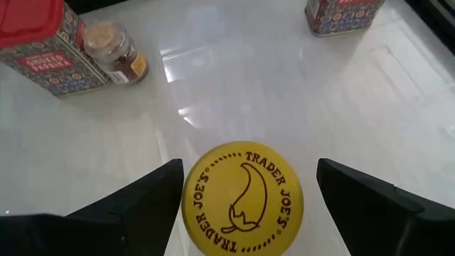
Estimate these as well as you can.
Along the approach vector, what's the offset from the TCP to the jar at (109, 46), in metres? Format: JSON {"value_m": 0.125}
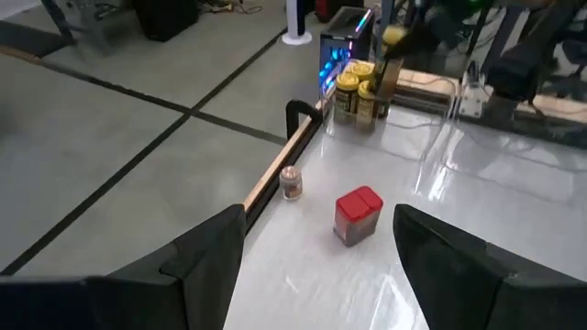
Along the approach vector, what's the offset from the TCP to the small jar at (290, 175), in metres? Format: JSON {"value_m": 0.396}
